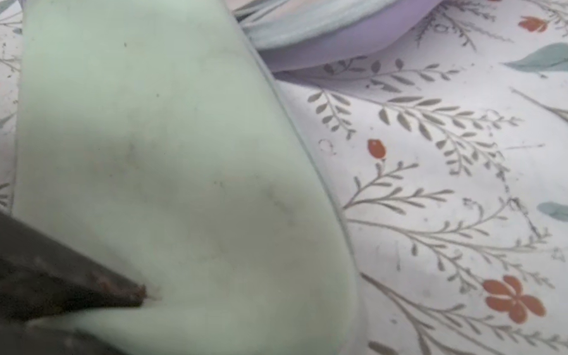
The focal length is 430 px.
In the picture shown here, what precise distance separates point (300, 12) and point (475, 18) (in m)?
0.105

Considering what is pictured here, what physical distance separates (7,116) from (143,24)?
0.285 feet

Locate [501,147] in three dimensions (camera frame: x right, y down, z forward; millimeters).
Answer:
(74, -8, 177)

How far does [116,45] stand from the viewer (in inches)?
5.22

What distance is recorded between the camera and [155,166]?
4.02 inches

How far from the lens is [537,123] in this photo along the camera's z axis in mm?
186

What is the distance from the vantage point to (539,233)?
6.01 inches

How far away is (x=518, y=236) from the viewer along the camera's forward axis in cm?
15.1

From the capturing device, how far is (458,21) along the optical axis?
0.752ft

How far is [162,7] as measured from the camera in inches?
5.59

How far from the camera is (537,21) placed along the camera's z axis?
23.1 centimetres

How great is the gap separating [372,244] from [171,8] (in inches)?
3.77

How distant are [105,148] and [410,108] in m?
0.124

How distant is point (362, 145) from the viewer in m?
0.173

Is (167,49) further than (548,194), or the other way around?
(548,194)

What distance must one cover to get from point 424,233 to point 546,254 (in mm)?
33

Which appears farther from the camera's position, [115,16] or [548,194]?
[548,194]

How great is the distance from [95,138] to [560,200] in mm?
147

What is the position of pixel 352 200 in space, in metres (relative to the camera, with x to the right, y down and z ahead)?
(0.022, 0.008, 0.155)

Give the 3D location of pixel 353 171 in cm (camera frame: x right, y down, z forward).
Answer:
(2.3, -0.1, 16.4)

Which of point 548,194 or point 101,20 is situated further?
point 548,194
